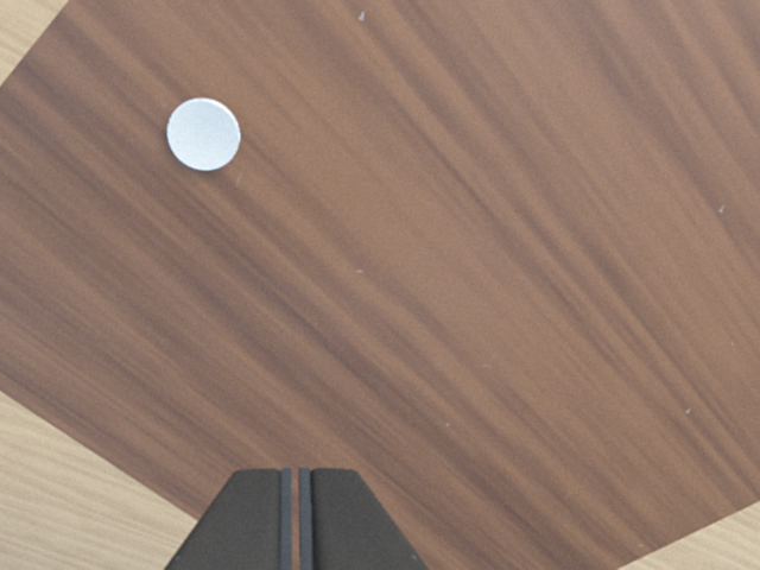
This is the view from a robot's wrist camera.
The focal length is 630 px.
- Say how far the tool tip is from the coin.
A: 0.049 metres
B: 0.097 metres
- B
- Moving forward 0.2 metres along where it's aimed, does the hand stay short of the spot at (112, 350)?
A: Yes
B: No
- B
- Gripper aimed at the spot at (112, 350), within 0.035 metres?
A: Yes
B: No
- B
